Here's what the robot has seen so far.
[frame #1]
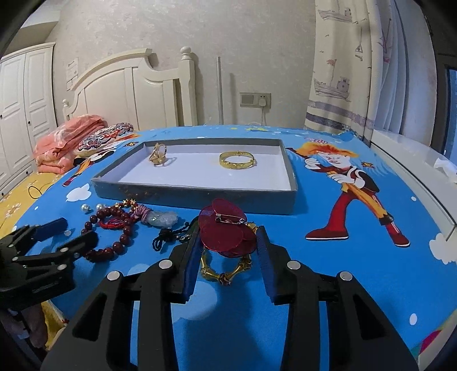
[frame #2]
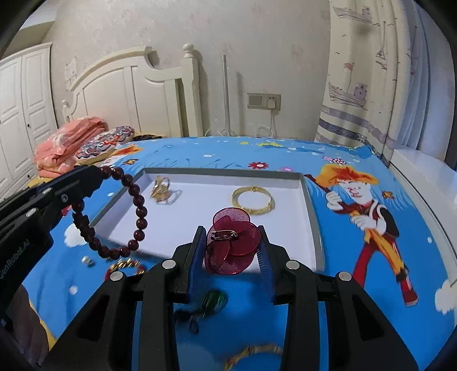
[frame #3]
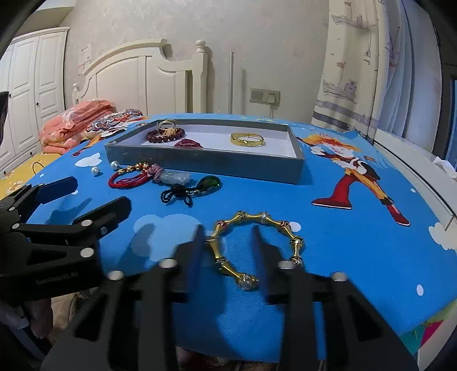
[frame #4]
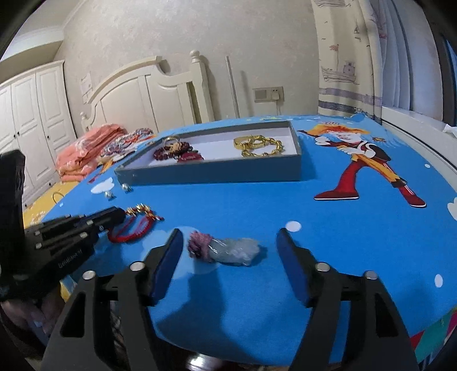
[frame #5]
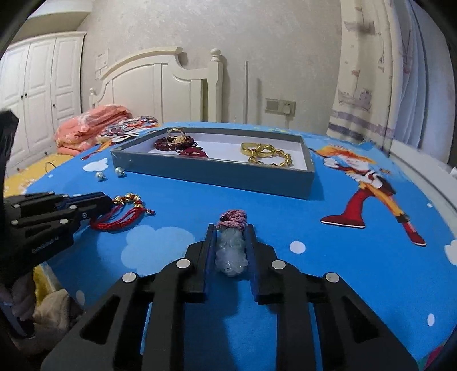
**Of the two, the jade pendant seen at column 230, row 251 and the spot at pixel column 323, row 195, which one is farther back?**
the spot at pixel column 323, row 195

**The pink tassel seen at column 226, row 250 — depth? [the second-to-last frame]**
11.7 centimeters

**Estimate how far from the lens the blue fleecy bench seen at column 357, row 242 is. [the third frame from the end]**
12.0 centimeters

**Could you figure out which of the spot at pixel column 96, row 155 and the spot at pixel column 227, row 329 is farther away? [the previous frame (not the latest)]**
the spot at pixel column 96, row 155

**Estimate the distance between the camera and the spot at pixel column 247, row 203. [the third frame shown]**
16.6 centimeters

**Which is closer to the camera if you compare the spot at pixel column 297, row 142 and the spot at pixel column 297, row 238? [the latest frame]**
the spot at pixel column 297, row 238

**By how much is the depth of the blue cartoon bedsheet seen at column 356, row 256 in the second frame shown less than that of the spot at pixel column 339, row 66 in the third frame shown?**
31.1 centimeters

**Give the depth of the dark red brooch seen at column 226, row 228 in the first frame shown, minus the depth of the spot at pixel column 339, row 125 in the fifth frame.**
-46.6 centimeters

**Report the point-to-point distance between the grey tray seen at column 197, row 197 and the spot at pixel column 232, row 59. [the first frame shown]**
94.2 centimeters

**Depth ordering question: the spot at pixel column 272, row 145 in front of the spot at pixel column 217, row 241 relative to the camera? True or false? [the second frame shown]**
false

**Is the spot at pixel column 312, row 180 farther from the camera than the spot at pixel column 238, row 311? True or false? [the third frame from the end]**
true

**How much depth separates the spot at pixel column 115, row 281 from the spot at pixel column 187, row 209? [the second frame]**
19.5 centimeters

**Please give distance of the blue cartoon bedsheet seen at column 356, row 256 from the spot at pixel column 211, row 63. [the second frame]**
99.3 centimeters

